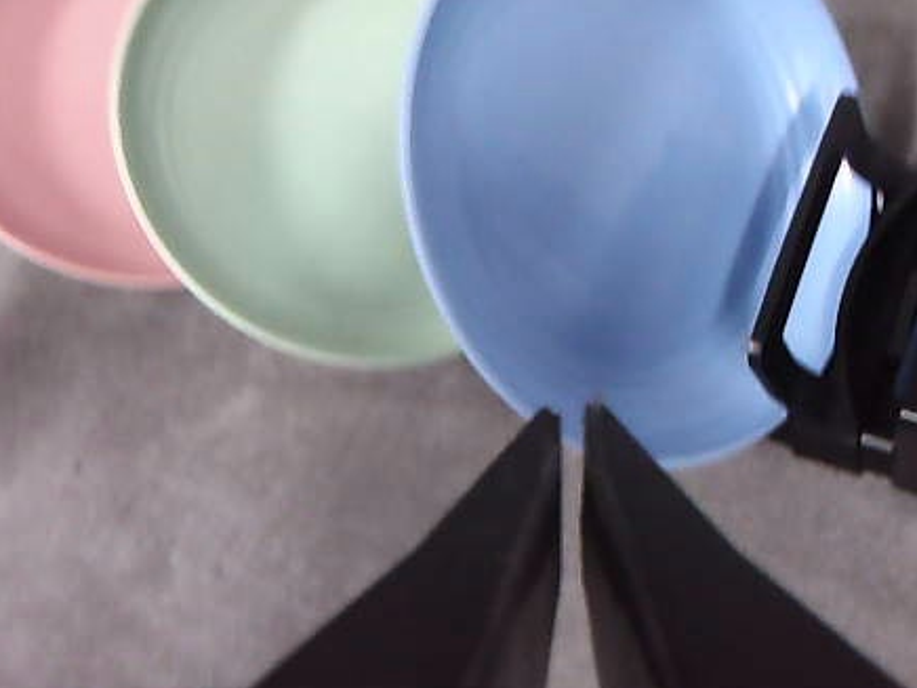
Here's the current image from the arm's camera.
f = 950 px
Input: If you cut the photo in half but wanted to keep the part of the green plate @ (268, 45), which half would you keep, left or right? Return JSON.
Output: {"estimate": "left"}
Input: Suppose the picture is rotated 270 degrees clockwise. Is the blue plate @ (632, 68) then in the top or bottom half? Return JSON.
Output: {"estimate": "top"}
